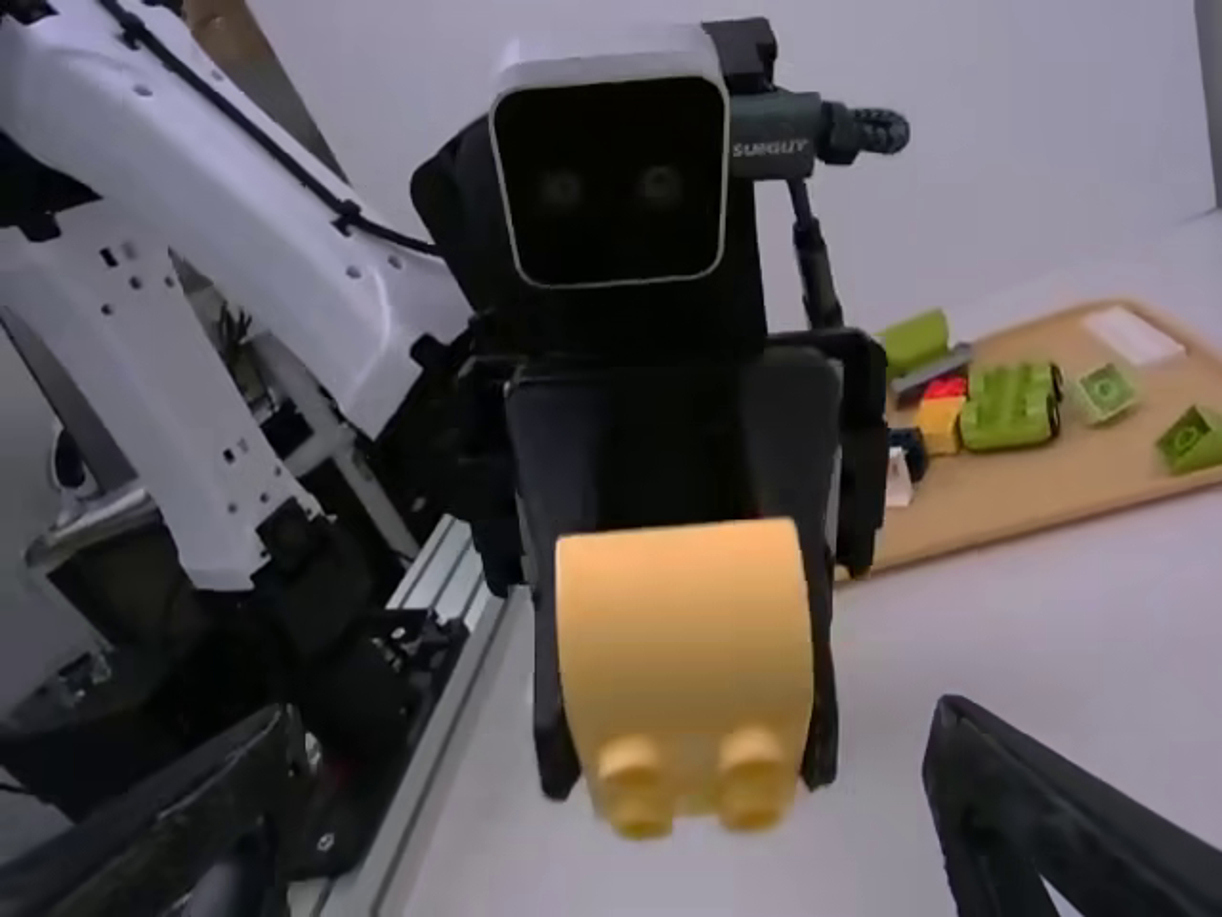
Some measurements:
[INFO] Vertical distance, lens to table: 316 mm
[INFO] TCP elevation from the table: 251 mm
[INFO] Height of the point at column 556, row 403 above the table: 272 mm
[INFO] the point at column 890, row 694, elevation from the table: 0 mm
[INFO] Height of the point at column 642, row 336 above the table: 271 mm
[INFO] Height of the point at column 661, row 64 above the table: 320 mm
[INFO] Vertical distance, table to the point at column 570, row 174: 310 mm
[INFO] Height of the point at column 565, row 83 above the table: 324 mm
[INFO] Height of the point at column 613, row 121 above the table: 315 mm
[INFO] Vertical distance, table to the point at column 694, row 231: 291 mm
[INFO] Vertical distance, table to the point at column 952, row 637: 0 mm
